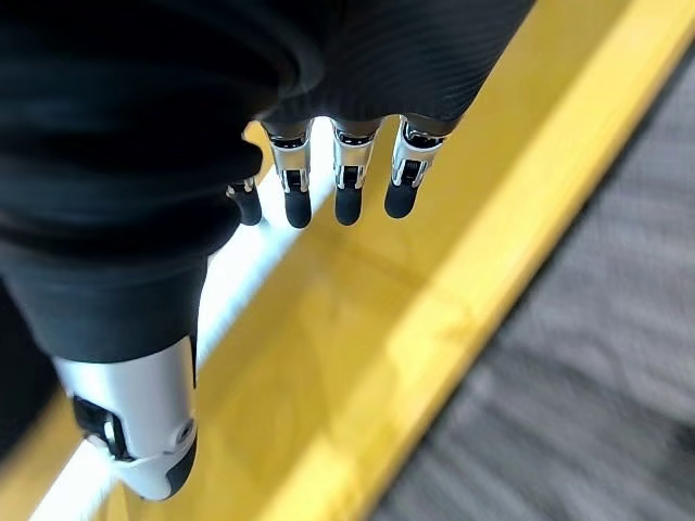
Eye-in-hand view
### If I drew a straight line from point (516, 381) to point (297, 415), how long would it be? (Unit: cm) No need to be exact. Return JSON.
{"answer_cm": 29}

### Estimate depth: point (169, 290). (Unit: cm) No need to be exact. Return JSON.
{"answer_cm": 6}

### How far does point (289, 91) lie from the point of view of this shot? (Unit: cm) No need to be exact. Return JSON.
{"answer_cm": 7}

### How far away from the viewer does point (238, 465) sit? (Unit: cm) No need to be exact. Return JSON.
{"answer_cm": 49}

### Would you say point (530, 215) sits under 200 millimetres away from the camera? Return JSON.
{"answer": false}

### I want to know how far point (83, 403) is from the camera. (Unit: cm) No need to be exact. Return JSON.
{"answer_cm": 7}

